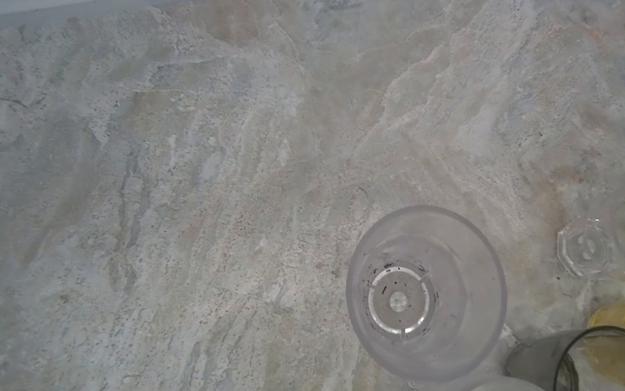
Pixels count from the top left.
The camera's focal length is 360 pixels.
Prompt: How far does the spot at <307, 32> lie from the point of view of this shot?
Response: ~34 centimeters.

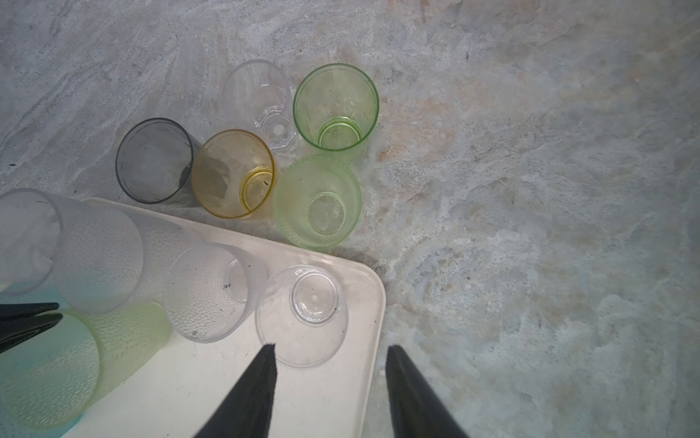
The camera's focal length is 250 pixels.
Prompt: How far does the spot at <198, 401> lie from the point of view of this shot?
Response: ~27 centimeters.

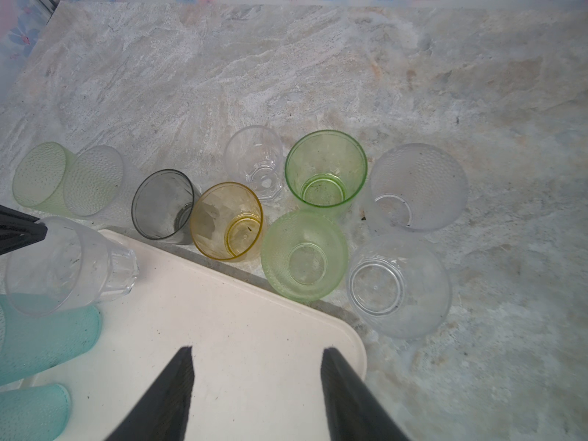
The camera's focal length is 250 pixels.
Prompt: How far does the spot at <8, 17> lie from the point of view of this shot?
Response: ~46 centimeters.

